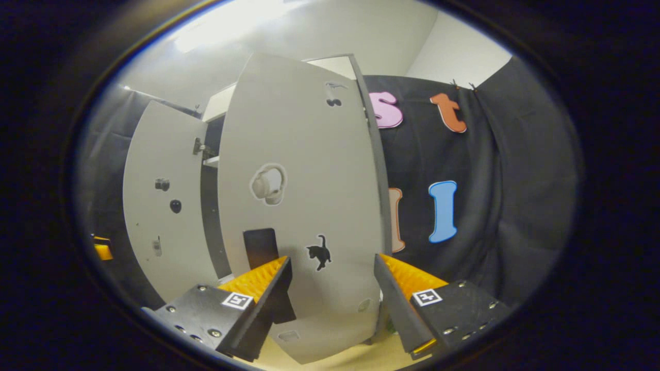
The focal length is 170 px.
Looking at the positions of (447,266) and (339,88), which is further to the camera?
(447,266)

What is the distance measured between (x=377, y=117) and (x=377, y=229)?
2.006 feet

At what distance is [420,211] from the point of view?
638 millimetres

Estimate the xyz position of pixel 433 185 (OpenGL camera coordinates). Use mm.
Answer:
(454, 20, -627)

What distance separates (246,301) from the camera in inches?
2.43

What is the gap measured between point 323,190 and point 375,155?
13.8cm

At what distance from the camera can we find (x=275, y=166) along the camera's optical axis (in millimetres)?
181

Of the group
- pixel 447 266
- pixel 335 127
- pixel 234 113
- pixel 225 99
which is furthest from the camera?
pixel 447 266

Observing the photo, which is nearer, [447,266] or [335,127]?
[335,127]

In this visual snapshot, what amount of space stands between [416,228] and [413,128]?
51.0 centimetres

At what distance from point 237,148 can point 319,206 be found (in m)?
0.128

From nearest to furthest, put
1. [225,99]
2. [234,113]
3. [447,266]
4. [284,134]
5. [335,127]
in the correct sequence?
[234,113], [284,134], [335,127], [225,99], [447,266]

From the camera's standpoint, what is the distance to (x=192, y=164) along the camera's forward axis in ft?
1.123

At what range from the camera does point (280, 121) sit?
0.189 meters

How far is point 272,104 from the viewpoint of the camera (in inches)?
7.20

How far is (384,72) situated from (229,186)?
93.89 inches

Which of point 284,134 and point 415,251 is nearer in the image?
point 284,134

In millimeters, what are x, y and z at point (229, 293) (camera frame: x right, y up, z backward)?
(-59, -70, -65)

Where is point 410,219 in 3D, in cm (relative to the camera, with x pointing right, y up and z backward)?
(34.3, -14.7, -64.4)

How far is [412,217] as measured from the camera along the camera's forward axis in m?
0.643

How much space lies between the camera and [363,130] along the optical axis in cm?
28.6

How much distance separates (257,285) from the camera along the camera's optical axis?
0.088 meters

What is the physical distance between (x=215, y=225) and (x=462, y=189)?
1.022 m
